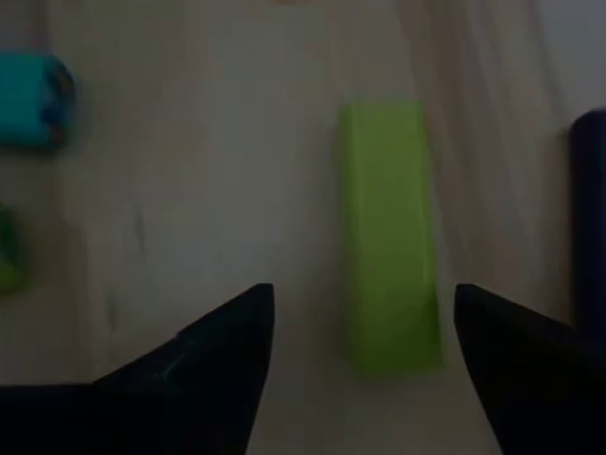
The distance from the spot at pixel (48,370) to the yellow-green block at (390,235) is 9.9 centimeters.
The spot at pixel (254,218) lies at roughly 12.5 centimeters from the camera.
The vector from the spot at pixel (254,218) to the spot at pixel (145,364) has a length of 6.5 centimeters.
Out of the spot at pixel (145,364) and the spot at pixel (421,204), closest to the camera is the spot at pixel (145,364).
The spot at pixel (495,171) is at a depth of 13.1 centimeters.
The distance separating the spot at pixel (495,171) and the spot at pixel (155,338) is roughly 11.6 centimeters.
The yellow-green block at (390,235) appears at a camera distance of 10.8 centimeters.
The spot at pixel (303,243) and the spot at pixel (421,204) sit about 3.6 centimeters from each other.
